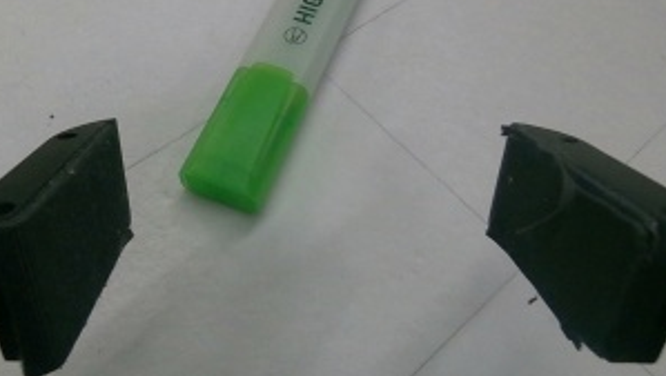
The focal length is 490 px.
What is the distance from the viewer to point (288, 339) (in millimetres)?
120

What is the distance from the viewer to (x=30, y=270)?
0.213 ft

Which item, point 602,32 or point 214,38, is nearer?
point 214,38

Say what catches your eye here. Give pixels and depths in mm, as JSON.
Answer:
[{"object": "highlighter", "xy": [275, 85], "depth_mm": 139}]

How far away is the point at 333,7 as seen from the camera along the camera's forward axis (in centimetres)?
15.9

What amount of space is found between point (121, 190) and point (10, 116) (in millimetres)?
74

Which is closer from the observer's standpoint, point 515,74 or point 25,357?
point 25,357

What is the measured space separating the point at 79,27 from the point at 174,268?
3.79 inches

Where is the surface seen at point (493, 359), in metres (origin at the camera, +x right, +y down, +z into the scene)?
(0.039, 0.043, 0.124)

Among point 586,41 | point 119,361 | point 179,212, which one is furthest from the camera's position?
point 586,41

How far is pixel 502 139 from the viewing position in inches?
6.20

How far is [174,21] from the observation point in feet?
0.542

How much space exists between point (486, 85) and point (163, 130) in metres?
0.106

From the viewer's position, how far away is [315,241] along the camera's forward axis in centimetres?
13.3

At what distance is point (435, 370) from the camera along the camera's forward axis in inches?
4.76

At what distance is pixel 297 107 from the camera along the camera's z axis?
14.1 centimetres

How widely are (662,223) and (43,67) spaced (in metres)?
0.166

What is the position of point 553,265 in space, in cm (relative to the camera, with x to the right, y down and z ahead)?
(3.7, 1.3, 8.7)
